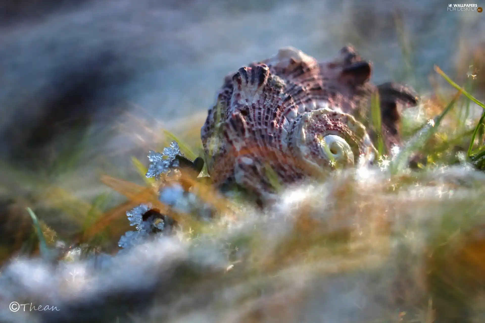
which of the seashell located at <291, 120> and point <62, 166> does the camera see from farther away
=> Point <62, 166>.
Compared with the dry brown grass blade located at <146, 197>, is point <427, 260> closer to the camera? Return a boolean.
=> True
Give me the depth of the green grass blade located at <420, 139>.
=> Approximately 0.14 m.
